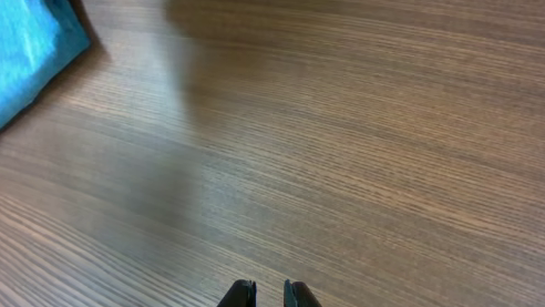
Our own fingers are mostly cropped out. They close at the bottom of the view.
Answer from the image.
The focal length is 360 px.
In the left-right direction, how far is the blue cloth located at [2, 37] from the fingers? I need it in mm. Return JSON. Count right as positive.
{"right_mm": -290}
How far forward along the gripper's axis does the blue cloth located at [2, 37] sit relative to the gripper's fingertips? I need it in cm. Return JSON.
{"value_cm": 33.3}
